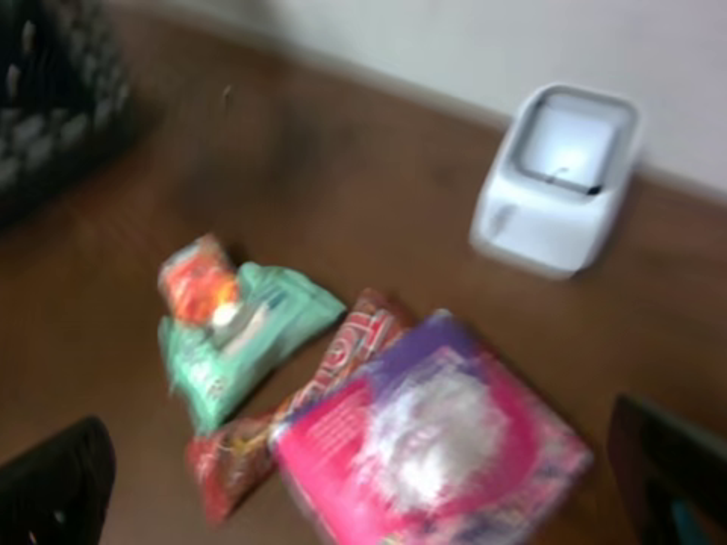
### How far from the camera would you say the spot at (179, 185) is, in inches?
~18.6 inches

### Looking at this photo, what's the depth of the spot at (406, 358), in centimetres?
~29.2 centimetres

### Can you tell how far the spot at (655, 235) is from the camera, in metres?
~0.412 metres

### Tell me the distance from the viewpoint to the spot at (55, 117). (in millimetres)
~426 millimetres

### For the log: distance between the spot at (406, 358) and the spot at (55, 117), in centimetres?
~38.0 centimetres

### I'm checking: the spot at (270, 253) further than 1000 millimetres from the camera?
no

